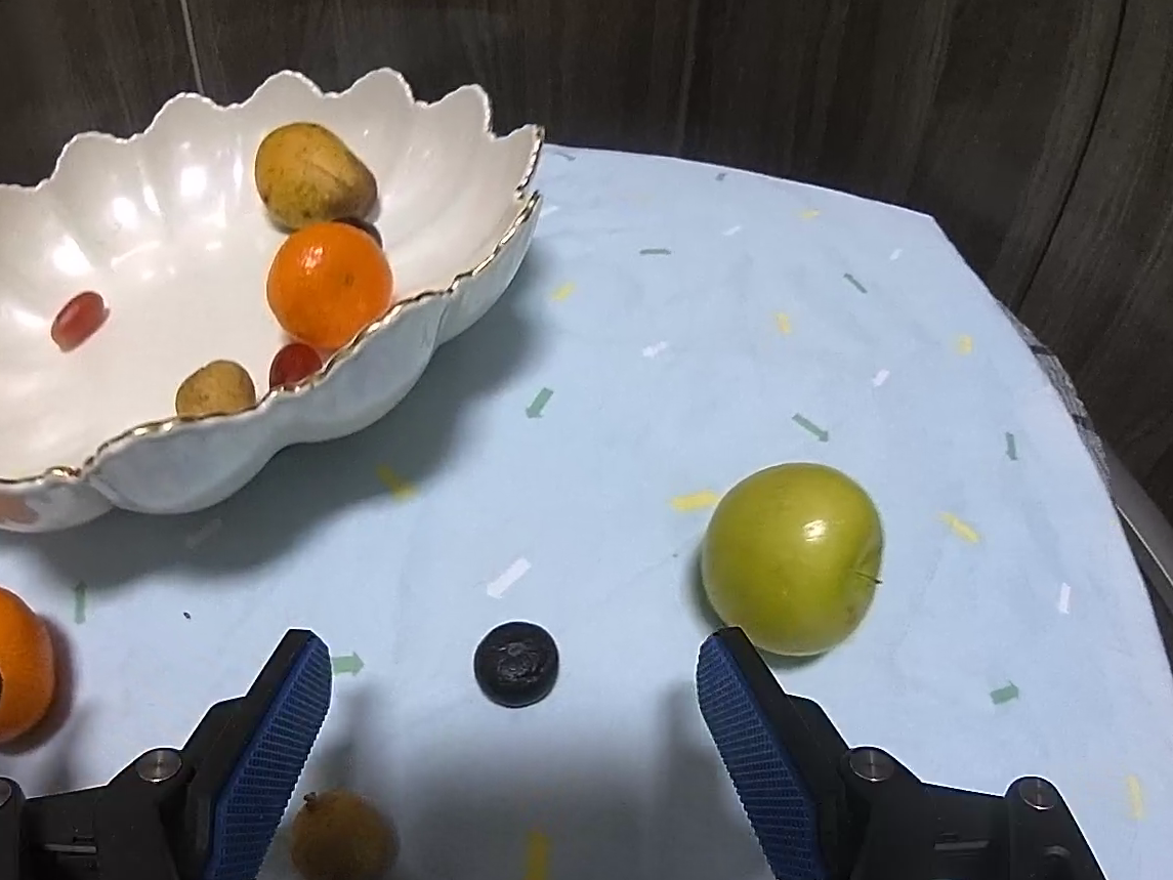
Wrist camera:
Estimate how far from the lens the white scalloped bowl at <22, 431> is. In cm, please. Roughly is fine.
around 19 centimeters
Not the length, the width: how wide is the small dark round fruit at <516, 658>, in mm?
around 21 millimeters
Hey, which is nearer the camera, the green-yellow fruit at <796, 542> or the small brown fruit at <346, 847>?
the small brown fruit
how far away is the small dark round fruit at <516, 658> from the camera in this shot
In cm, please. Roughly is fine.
around 15 centimeters
